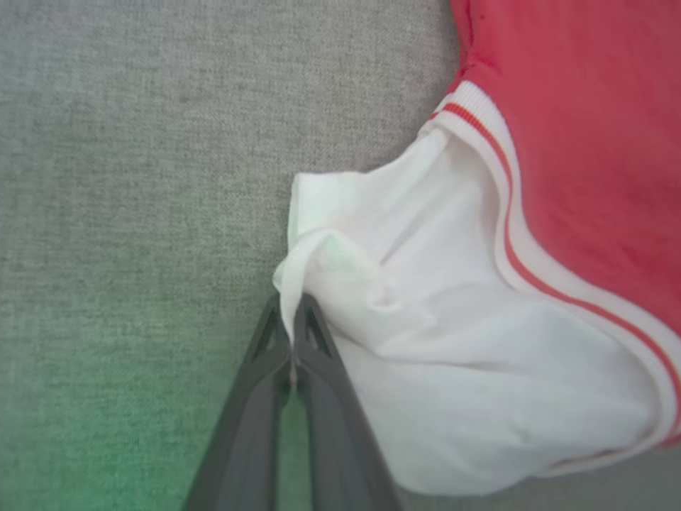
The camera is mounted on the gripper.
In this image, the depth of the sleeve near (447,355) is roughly 0.103 meters.
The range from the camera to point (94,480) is 0.079 meters.
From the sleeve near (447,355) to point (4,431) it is 0.116 meters.
